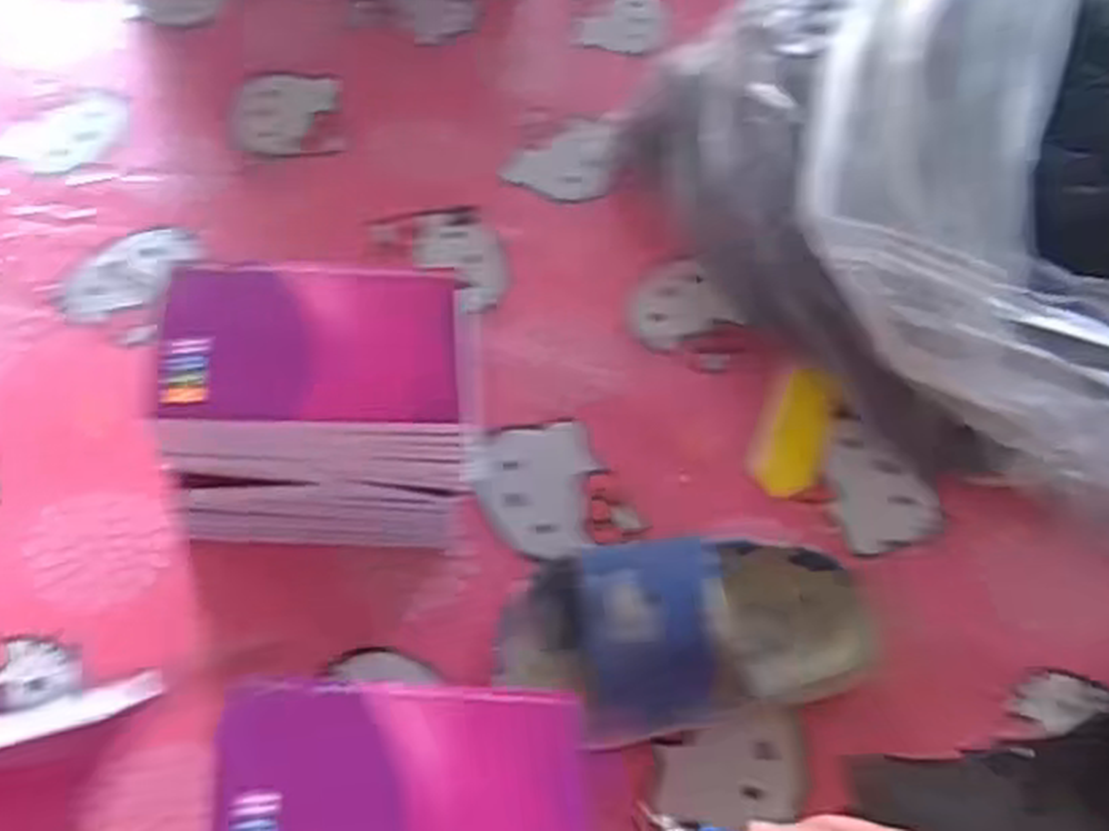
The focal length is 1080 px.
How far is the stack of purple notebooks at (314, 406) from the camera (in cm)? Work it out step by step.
Edge pixels: (149, 406), (479, 406)
True size ≈ 15.2 cm
Size in the image = 479 - 149 = 330 px
Depth = focal length · true size / size in the image = 1080 · 15.2 / 330 = 49.7 cm
